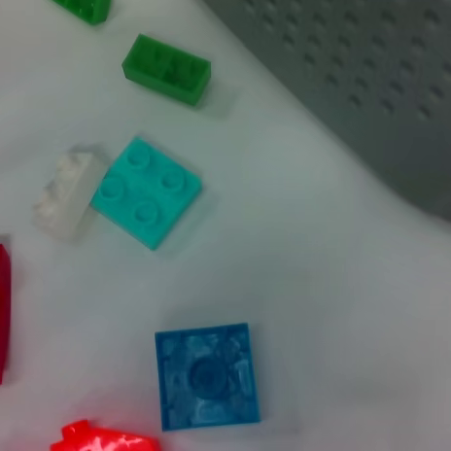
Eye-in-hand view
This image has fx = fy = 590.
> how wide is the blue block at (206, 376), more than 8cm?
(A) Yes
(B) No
B
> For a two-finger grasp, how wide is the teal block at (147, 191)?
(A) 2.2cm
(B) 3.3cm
B
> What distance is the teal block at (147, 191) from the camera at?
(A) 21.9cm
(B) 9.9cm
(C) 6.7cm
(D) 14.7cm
A
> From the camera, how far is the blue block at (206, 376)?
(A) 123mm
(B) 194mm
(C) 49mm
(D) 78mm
B
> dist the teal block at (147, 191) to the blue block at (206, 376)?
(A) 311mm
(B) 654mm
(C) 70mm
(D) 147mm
C
